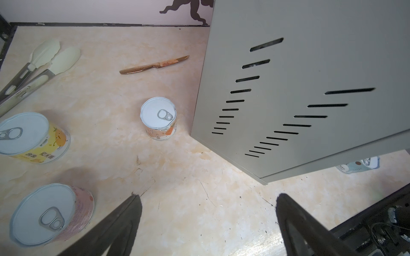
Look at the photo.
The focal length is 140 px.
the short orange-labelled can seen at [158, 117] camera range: 30.2 cm
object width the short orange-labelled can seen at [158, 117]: 7.2 cm
